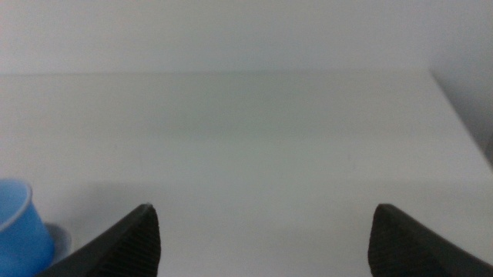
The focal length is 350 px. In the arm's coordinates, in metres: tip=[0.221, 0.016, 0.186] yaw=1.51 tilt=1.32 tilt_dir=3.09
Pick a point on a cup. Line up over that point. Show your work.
Cup: at (16, 225)
Spot straight below the gripper: below the picture
Offset right in the picture ≈ -0.193 m
Offset up in the picture ≈ 0.105 m
Picture right, in the arm's axes = (cos(yaw), sin(yaw)) = (cos(1.51), sin(1.51)) = (0.061, 0.998)
Picture up, in the arm's axes = (-sin(yaw), cos(yaw)) = (-0.998, 0.061)
Move = offset right * picture right + offset up * picture up = -0.193 * (0.061, 0.998) + 0.105 * (-0.998, 0.061) = (-0.117, -0.186) m
New position = tip + move = (0.221, 0.016) + (-0.117, -0.186) = (0.104, -0.170) m
Distance to move = sqrt((-0.117)^2 + (-0.186)^2) = 0.220 m
Already lined up (within 0.02 m)? 0.220 >= 0.02, so no
